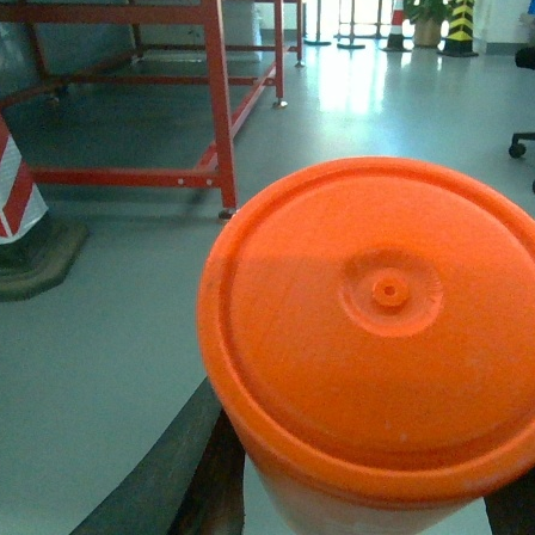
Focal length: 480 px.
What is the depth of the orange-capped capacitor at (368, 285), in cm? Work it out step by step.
Physical size ≈ 4.8 cm
Edge pixels: (305, 168), (481, 495)
Apparent size = √((481 - 305)² + (495 - 168)²) = 371 px
Depth = focal length × physical size / apparent size = 480 × 4.8 / 371 = 6.2 cm
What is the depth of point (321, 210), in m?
0.064
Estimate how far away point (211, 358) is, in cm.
6.1
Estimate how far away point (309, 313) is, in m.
0.062
